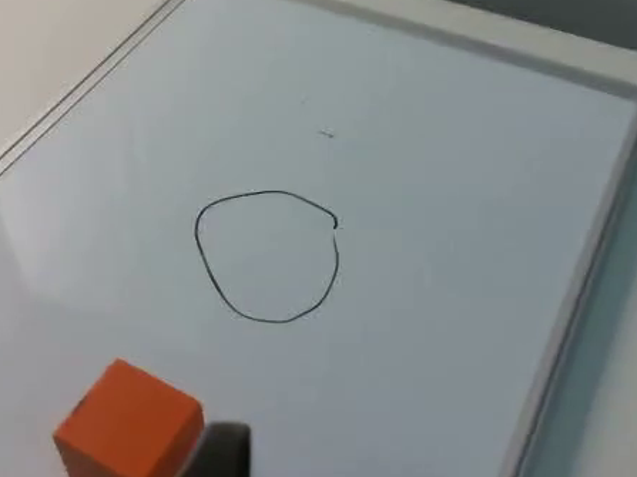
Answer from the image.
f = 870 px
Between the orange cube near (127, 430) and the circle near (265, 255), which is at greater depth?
Comparing the orange cube near (127, 430) with the circle near (265, 255), the object at greater depth is the circle.

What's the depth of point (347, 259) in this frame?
The z-distance from the camera to point (347, 259) is 52.8 cm.

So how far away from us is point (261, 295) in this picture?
The distance from the camera to point (261, 295) is 50.9 cm.

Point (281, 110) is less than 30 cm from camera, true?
Nope.

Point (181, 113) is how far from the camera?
Point (181, 113) lies at roughly 61.8 cm from the camera.

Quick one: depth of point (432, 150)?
The estimated depth of point (432, 150) from the camera is 59.6 cm.

